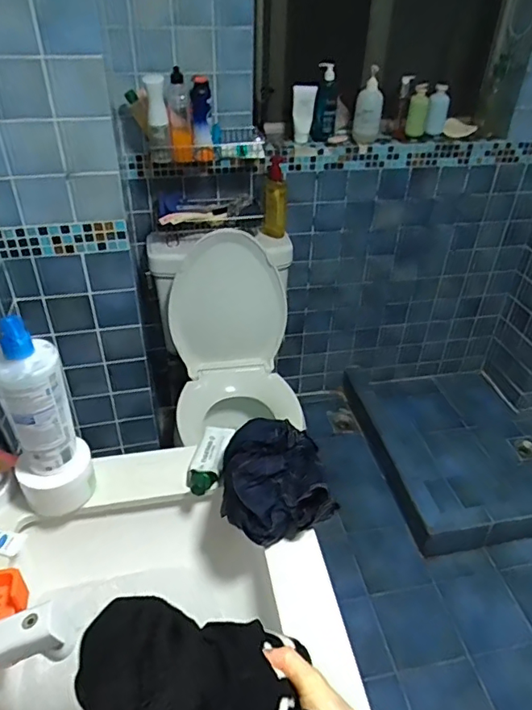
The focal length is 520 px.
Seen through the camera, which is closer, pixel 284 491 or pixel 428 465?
pixel 284 491

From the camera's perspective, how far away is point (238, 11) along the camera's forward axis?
133.0 cm

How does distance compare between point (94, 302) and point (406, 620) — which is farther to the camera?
point (406, 620)

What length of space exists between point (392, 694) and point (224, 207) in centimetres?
134.8

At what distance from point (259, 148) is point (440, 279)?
0.884 meters

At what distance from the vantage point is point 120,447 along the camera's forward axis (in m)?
1.471

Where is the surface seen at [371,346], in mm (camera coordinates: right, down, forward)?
(411, -33, 2028)

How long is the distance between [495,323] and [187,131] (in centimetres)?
143.0

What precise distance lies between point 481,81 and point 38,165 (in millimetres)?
1325

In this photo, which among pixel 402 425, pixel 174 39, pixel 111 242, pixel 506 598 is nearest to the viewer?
pixel 111 242

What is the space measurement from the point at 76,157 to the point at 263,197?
656 millimetres

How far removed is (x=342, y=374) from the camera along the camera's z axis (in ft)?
6.821

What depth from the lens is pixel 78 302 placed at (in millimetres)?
1194

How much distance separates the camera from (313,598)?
58.4 centimetres

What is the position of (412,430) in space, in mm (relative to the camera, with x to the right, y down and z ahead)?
(544, 280, 1944)

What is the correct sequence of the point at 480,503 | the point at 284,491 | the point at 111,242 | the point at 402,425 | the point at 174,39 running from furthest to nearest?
the point at 402,425 → the point at 480,503 → the point at 174,39 → the point at 111,242 → the point at 284,491

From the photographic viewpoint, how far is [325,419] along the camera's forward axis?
1.960 metres

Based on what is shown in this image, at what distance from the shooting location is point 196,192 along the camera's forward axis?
156.3cm

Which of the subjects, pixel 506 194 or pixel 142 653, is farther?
pixel 506 194

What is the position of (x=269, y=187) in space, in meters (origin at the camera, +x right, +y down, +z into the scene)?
(0.010, -0.480, 1.502)

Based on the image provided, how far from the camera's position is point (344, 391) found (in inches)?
83.07

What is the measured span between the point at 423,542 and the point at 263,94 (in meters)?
1.399

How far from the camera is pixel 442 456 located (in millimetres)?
1849
